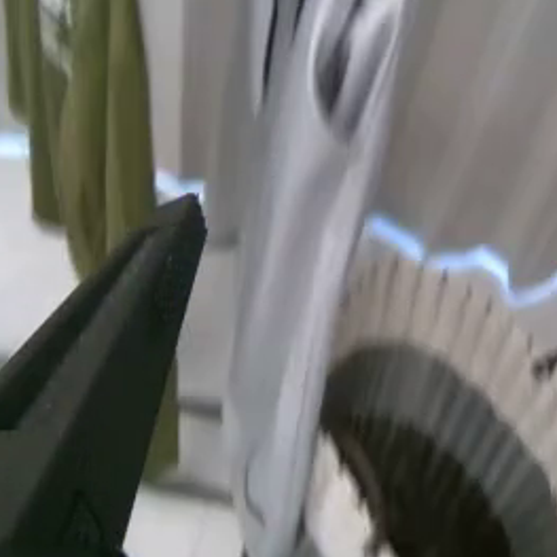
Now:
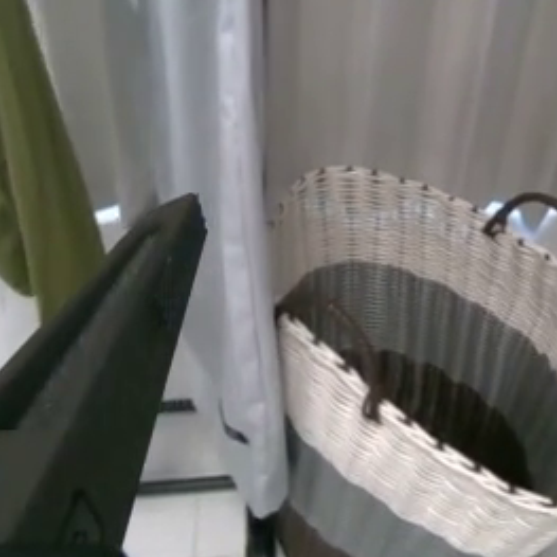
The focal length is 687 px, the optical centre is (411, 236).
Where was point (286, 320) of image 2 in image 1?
[323, 441]
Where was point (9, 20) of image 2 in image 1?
[137, 180]
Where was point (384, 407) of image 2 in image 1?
[382, 555]
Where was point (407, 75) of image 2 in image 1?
[512, 144]
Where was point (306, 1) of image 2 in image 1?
[433, 56]
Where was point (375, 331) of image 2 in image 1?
[408, 406]
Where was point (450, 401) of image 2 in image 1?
[458, 493]
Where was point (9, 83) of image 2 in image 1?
[125, 224]
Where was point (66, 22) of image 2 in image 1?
[205, 24]
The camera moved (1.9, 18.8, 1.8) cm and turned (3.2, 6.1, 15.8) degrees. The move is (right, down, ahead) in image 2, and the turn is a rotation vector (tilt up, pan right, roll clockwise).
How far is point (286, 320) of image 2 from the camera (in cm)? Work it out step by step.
In image 1: (323, 441)
Lens distortion: small
Without the rotation = (323, 441) rotated by (-3.2, -6.1, -15.8) degrees = (313, 514)
Disparity in y = 514 - 320 = 194 px
Pixels from centre = 514 - 236 = 278 px
Depth = (focal length * move down - pixels from centre * move ahead) / disparity = (687 * 18.8 - 278 * 1.8) / 194 = (12915.6 - 500.4) / 194 = 12415.2 / 194 = 64.0 cm
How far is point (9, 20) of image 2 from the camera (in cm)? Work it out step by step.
In image 1: (137, 180)
Lens distortion: too large to triangulate
Depth ~ 44.0 cm
